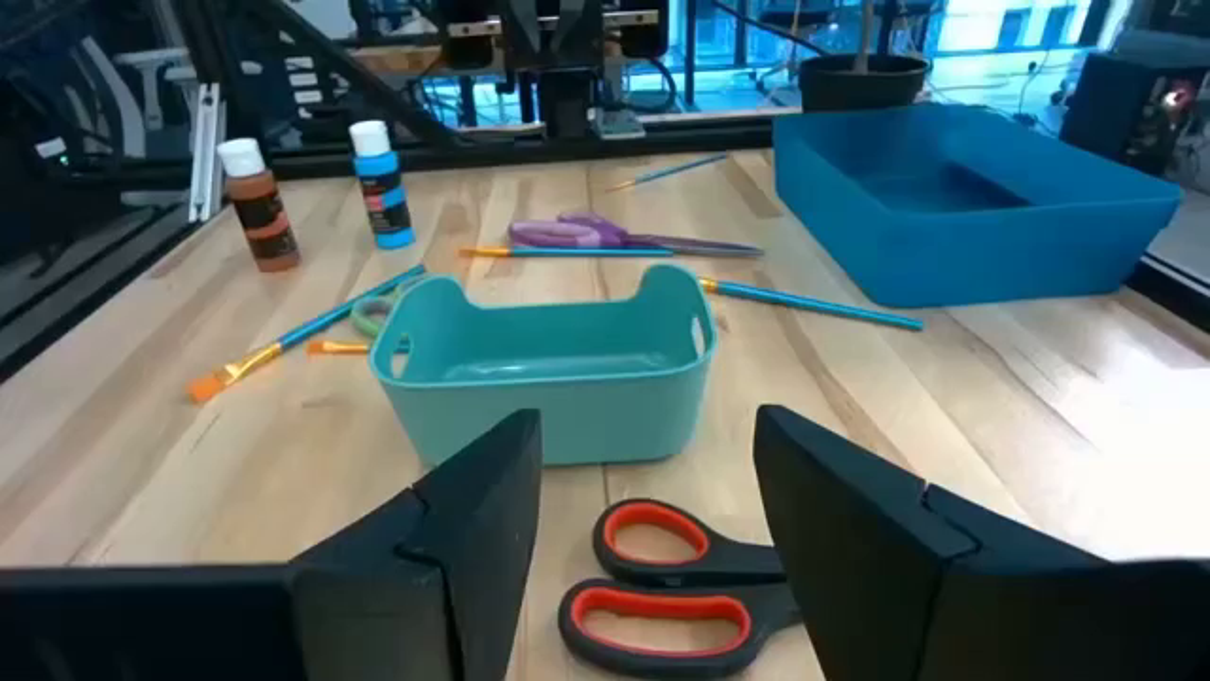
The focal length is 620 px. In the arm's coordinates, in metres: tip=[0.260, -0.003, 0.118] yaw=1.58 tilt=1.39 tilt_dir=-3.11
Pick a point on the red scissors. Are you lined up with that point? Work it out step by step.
Red scissors: at (660, 579)
Spot straight below the gripper: below the picture
Gap right in the picture ≈ 0.000 m
Gap up in the picture ≈ 0.064 m
Picture right, in the arm's axes = (cos(yaw), sin(yaw)) = (cos(1.58), sin(1.58)) = (-0.009, 1.000)
Picture up, in the arm's axes = (-sin(yaw), cos(yaw)) = (-1.000, -0.009)
Move = gap right × picture right + gap up × picture up = 0.000 × (-0.009, 1.000) + 0.064 × (-1.000, -0.009) = (-0.064, -0.001) m
Goal = tip + move = (0.260, -0.003) + (-0.064, -0.001) = (0.196, -0.004) m
Distance to move = √((-0.064)² + (-0.001)²) = 0.064 m
Lined up (within 0.02 m)? 0.064 ≥ 0.02, so no
